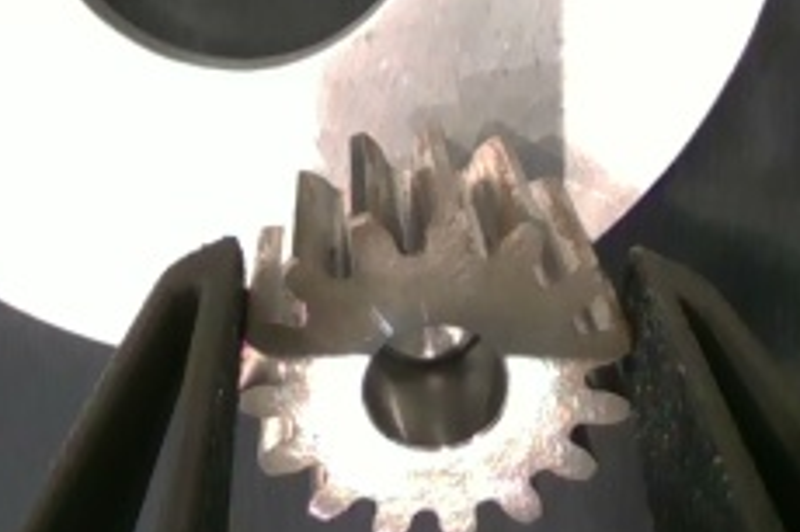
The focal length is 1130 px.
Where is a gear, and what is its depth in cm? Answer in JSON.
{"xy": [433, 332], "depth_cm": 11.9}
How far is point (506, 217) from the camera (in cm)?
12.4
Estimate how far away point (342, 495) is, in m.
0.130
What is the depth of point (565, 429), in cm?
12.6
